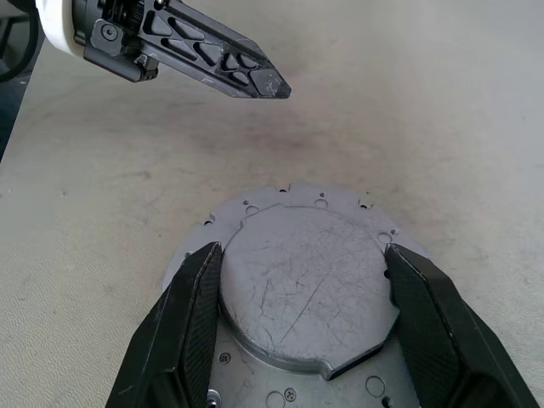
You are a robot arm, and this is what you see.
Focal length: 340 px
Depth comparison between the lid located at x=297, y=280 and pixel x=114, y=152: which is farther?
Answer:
pixel x=114, y=152
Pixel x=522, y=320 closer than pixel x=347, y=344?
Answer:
No.
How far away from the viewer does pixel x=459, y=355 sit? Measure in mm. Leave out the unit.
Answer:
64
